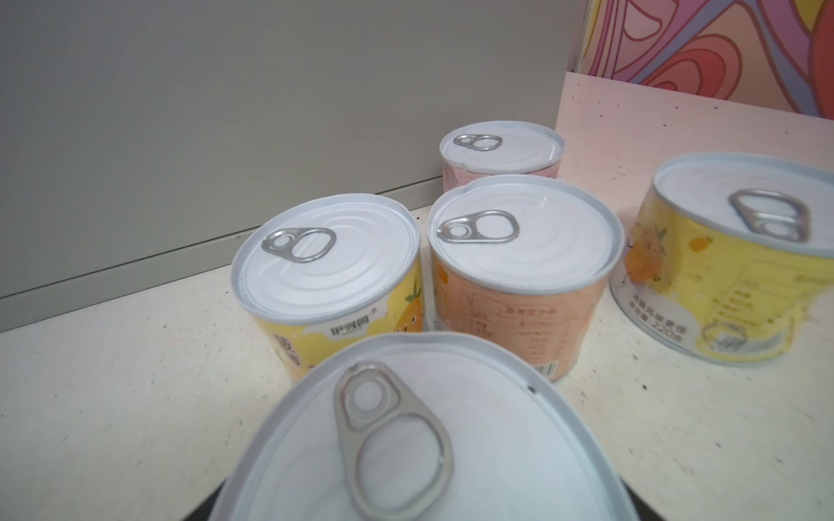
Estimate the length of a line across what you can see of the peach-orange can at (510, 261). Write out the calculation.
Physical size ≈ 6.8 cm
Edges: (428, 227), (599, 298)
Apparent size = √((599 - 428)² + (298 - 227)²) = 185 px
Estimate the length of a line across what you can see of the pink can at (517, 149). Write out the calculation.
Physical size ≈ 7.4 cm
Edges: (443, 159), (564, 144)
Apparent size = √((564 - 443)² + (159 - 144)²) = 122 px
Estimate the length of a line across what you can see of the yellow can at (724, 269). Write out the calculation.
Physical size ≈ 9.6 cm
Edges: (701, 357), (756, 156)
Apparent size = √((756 - 701)² + (357 - 156)²) = 208 px
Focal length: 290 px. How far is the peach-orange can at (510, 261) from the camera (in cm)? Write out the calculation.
Depth = focal length × physical size / apparent size = 290 × 6.8 / 185 = 10.7 cm
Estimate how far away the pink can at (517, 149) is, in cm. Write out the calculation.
Depth = focal length × physical size / apparent size = 290 × 7.4 / 122 = 17.6 cm
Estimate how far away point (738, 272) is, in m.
0.109
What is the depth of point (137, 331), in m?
0.176
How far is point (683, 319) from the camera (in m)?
0.131
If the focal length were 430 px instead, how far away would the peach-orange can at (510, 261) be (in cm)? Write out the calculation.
Depth = focal length × physical size / apparent size = 430 × 6.8 / 185 = 15.8 cm
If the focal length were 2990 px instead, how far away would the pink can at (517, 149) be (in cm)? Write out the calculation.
Depth = focal length × physical size / apparent size = 2990 × 7.4 / 122 = 181.4 cm
